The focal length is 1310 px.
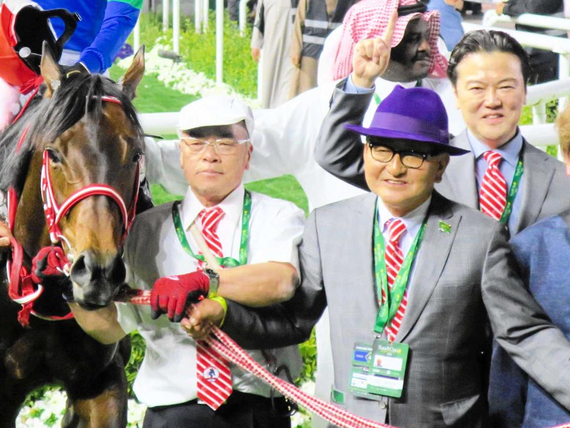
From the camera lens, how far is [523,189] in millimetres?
3364

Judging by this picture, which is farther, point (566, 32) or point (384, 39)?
point (566, 32)

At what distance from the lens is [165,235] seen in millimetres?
3166

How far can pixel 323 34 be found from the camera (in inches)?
431

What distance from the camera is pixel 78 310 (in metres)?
3.20

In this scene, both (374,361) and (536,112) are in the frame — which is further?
(536,112)

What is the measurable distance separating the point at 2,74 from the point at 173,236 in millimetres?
838

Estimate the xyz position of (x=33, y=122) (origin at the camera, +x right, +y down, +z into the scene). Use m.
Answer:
(-0.63, -0.23, 3.25)

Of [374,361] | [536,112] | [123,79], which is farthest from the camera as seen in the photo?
[536,112]

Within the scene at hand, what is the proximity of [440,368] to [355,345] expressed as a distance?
20cm

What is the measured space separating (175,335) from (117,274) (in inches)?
13.1

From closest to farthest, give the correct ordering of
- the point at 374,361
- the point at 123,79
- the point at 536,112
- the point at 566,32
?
1. the point at 374,361
2. the point at 123,79
3. the point at 536,112
4. the point at 566,32

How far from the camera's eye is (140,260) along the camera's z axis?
3204mm

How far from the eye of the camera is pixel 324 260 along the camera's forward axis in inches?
121

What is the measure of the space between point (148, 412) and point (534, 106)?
453 cm

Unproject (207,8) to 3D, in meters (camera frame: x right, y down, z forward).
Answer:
(-0.93, -2.47, 15.63)

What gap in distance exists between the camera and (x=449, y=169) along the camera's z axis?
11.3ft

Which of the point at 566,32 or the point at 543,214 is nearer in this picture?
the point at 543,214

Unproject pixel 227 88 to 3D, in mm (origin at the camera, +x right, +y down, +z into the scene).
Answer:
(-567, -1245, 12939)

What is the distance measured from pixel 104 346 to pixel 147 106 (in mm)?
9437

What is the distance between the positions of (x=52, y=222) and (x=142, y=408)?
2.42 m

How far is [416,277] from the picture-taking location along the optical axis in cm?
297

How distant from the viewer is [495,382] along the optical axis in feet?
10.1
